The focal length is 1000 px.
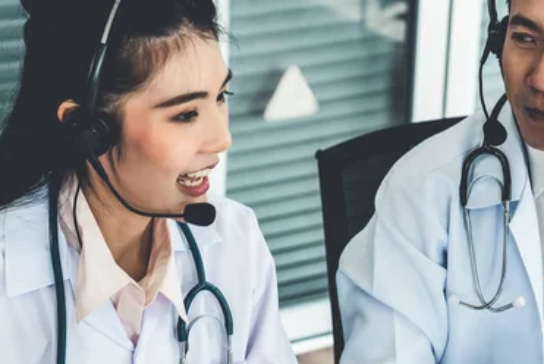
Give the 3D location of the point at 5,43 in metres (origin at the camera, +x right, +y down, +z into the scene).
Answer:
(-0.61, -0.32, 2.34)

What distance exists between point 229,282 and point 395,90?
1608mm

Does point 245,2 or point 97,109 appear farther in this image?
point 245,2

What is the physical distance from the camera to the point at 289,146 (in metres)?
2.79

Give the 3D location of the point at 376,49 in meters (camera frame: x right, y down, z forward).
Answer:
(0.29, -0.37, 2.81)

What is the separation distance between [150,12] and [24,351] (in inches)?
17.5

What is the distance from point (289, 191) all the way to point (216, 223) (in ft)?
4.67

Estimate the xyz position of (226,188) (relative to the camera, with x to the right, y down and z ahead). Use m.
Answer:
(-0.12, 0.02, 2.74)

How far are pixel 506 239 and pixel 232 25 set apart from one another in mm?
1326

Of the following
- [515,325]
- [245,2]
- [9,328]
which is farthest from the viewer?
[245,2]

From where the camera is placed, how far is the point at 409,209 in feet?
4.83

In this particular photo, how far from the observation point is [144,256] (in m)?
1.39

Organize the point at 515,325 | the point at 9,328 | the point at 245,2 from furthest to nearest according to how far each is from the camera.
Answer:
1. the point at 245,2
2. the point at 515,325
3. the point at 9,328

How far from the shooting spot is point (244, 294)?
138 centimetres

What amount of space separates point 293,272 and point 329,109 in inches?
19.3

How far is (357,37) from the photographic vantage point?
9.11ft

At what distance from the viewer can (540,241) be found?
58.1 inches

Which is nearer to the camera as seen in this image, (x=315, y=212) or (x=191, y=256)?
(x=191, y=256)

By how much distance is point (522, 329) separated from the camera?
1433mm

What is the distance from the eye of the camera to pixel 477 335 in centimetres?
146

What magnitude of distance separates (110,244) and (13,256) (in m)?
0.15

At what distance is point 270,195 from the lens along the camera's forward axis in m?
2.81
